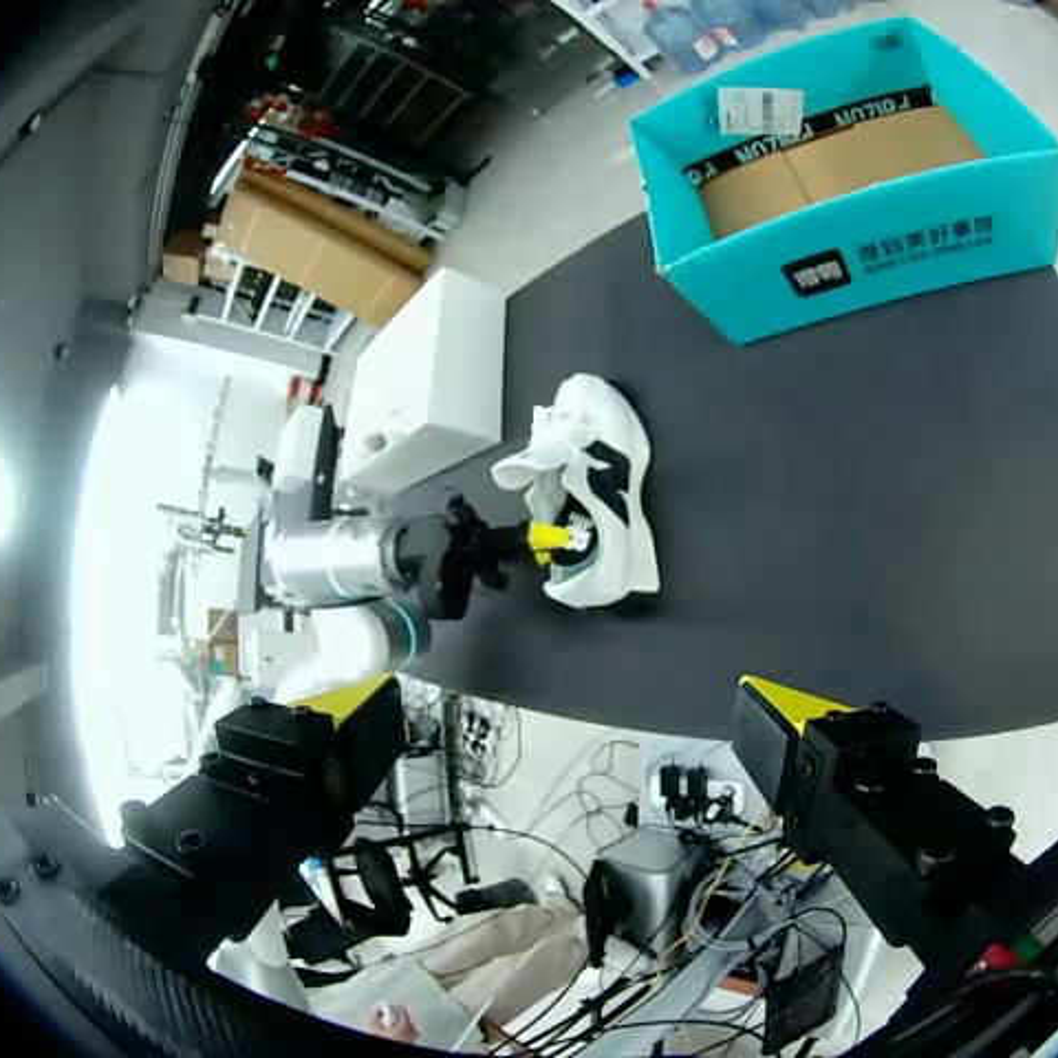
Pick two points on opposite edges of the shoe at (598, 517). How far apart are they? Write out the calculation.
Physical size ~ 22.6 cm
Opposite edges: (548, 409), (632, 591)
Apparent size = sqrt((632 - 548)**2 + (591 - 409)**2) = 200 px
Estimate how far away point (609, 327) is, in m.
0.607
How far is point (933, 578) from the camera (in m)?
0.305
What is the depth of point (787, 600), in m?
0.399
